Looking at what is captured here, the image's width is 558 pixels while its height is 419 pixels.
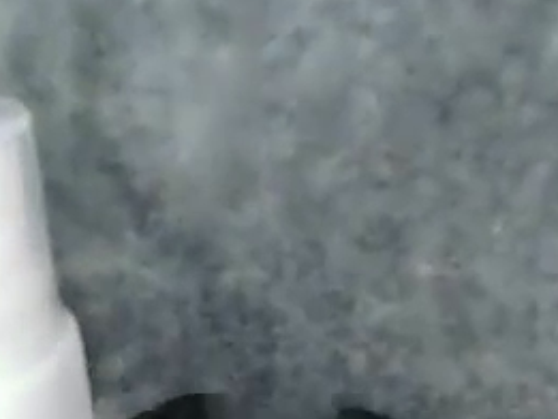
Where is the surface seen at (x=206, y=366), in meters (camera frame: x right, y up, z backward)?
(-0.009, -0.020, -0.120)

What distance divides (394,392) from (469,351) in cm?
1.1

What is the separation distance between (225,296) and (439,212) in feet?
0.090

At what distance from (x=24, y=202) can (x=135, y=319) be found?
0.066 ft

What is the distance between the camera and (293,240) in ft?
0.372

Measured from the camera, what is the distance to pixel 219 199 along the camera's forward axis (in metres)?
0.112

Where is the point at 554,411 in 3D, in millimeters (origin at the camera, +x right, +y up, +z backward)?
(35, -25, -119)

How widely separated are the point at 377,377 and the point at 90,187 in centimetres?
4.2

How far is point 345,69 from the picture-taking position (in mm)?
107

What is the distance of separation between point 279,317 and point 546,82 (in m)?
0.041

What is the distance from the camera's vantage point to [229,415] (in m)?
0.121

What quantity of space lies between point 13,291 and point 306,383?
37 mm

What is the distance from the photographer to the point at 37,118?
0.364 ft

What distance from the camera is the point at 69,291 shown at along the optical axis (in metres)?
0.119

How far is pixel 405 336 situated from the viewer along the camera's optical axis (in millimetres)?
117

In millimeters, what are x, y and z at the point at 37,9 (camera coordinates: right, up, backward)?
(-26, 21, -107)

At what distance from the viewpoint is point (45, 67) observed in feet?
0.357

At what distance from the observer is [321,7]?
0.343 ft
